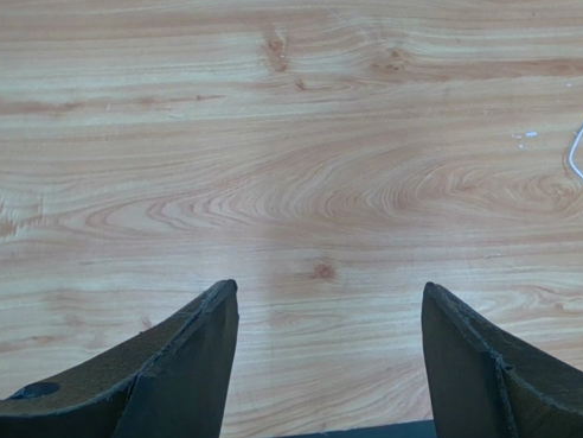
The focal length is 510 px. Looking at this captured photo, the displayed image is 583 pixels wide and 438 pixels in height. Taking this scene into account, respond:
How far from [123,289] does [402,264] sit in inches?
8.03

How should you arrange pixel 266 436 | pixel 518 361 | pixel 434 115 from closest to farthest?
pixel 518 361 < pixel 266 436 < pixel 434 115

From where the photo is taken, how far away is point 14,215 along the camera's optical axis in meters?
0.38

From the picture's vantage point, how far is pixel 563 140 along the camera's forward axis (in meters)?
0.40

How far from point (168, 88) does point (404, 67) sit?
0.18 metres

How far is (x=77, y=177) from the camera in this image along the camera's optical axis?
0.38 metres

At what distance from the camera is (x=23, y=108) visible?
385 millimetres

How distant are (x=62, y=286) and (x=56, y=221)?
4.7 centimetres

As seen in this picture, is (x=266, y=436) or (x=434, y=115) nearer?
(x=266, y=436)

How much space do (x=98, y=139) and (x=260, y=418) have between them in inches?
9.18

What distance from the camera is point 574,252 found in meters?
0.39

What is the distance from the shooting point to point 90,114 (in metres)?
0.39

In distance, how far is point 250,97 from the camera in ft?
1.28

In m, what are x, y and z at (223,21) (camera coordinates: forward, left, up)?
(0.396, 0.051, 0.149)

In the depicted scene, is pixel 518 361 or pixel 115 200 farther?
pixel 115 200

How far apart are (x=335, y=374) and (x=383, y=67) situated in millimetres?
237

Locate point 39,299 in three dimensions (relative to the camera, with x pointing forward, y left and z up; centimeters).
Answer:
(37.2, 17.6, -5.7)

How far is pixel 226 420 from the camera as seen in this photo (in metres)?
0.37

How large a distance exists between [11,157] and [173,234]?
127 millimetres

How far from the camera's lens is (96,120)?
385mm

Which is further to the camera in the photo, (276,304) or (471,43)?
(471,43)

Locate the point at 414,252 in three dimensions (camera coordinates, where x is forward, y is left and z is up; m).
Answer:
(0.382, -0.094, -0.025)

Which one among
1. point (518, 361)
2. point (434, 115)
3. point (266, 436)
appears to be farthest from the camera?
point (434, 115)
